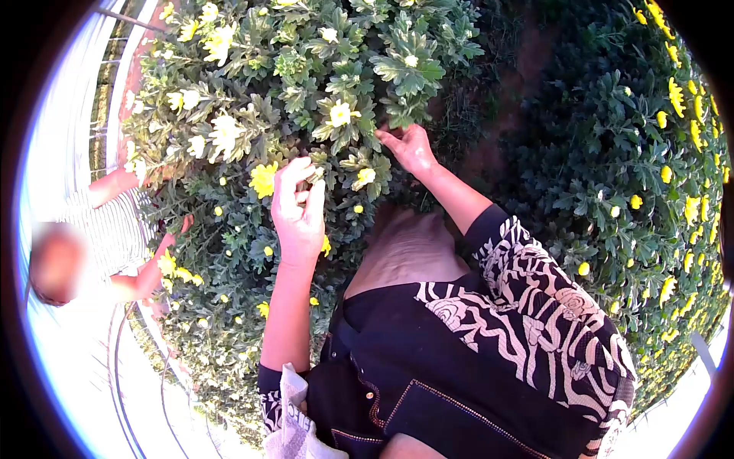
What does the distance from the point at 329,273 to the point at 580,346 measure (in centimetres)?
64.4

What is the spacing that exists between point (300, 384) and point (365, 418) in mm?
115

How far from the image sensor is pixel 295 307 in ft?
0.99

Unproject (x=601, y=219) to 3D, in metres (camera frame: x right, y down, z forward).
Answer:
(0.364, -0.026, 0.258)

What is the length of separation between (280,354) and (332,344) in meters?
0.08

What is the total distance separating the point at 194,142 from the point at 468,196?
19.58 inches

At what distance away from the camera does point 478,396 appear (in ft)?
0.47

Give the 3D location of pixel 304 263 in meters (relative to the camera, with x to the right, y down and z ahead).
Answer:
(-0.102, 0.037, 0.305)

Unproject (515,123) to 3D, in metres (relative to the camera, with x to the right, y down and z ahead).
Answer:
(0.591, -0.490, 0.820)

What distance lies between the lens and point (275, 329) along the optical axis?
0.29 m

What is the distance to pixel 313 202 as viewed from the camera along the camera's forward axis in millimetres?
307

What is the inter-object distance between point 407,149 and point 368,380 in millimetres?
363

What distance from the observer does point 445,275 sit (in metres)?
0.38

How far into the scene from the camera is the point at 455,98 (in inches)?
36.99

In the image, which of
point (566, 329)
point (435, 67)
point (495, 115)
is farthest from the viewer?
point (495, 115)

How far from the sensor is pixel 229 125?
0.948 feet

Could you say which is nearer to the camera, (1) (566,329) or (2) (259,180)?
(1) (566,329)

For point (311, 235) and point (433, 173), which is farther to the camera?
point (433, 173)

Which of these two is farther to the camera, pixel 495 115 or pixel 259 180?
pixel 495 115

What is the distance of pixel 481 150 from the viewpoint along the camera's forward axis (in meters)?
0.98

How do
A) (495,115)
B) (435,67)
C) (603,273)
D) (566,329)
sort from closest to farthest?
(566,329) < (435,67) < (603,273) < (495,115)

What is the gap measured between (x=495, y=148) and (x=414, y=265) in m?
0.82

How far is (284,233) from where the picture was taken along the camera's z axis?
0.29 m
